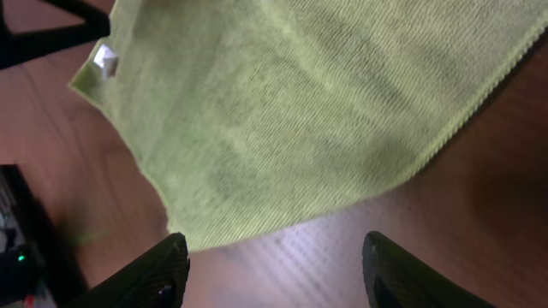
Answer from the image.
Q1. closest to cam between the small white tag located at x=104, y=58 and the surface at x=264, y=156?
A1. The surface at x=264, y=156

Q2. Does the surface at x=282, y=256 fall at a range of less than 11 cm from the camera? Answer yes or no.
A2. No

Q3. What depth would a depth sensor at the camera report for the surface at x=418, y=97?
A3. 13.5 cm

